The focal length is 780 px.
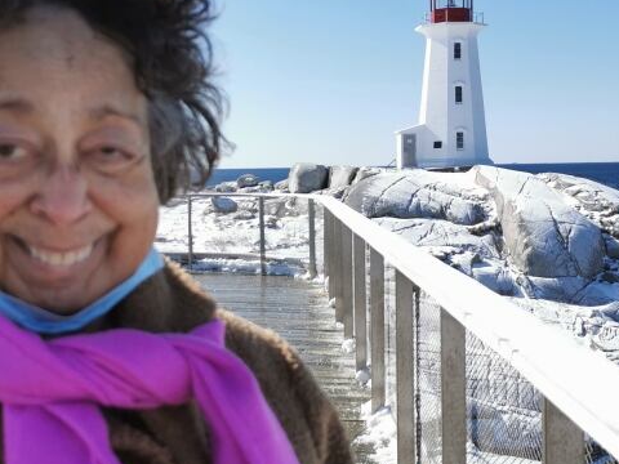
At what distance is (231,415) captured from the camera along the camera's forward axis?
1.17 m

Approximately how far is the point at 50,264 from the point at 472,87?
119 ft

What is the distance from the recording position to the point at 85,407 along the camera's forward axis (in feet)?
3.56

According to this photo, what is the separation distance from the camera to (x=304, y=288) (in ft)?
24.8

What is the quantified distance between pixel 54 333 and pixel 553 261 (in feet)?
38.8

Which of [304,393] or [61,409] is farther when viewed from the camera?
[304,393]

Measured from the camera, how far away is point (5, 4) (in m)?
1.10

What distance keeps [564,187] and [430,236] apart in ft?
14.7

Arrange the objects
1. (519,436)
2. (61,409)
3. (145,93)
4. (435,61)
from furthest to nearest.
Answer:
1. (435,61)
2. (519,436)
3. (145,93)
4. (61,409)

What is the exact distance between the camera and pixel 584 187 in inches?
594

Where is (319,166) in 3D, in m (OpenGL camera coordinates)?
(0.26, 1.75, -20.78)

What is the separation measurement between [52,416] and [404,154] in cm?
2924

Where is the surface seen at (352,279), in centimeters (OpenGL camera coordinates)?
(29, -31, -523)

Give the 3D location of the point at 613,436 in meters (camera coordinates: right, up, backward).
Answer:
(0.42, -0.28, -1.09)

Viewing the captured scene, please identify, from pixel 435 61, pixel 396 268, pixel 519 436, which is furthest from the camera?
pixel 435 61

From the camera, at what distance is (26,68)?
1.13m

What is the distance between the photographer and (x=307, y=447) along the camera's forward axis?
1.34 meters

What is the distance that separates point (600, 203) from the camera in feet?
47.0

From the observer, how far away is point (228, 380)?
1.21 meters

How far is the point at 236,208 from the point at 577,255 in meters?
6.62

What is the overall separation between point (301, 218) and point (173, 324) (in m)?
11.4

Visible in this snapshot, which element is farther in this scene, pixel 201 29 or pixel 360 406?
pixel 360 406

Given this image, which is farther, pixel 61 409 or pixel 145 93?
pixel 145 93
